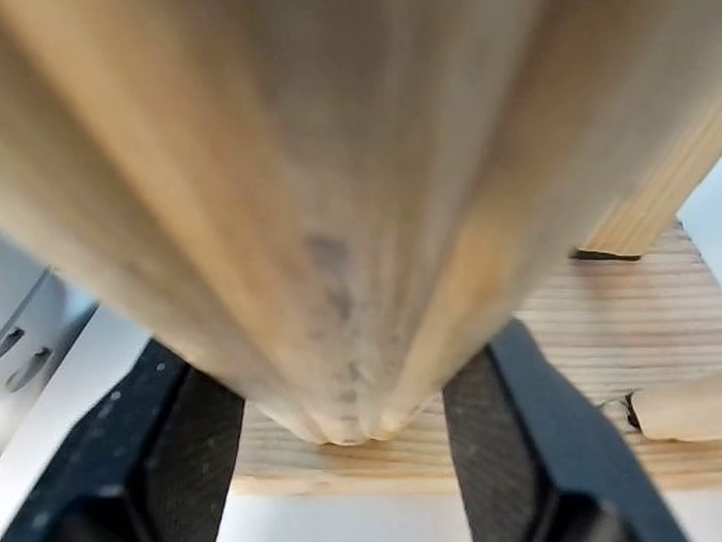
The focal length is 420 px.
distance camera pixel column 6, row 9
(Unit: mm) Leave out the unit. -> 30
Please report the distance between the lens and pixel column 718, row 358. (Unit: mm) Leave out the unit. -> 168
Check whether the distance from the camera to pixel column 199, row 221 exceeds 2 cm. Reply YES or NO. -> YES.
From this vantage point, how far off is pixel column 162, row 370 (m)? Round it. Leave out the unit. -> 0.07
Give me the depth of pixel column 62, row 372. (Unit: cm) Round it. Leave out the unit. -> 21
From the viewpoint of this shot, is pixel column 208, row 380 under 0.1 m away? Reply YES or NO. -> YES.
